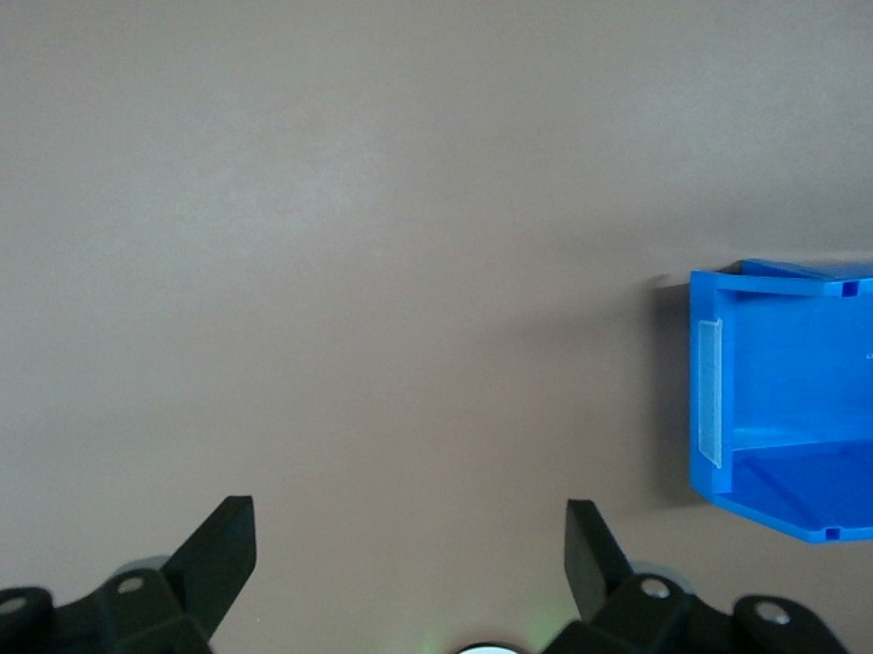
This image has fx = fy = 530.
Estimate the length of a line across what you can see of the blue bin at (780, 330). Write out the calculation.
Physical span ~ 25.4 cm
Edges: (781, 263), (781, 530)
Span in pixels = 530 - 263 = 267 px
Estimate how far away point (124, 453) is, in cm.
63.4
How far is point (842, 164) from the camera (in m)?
0.54
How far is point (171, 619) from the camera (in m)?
0.10
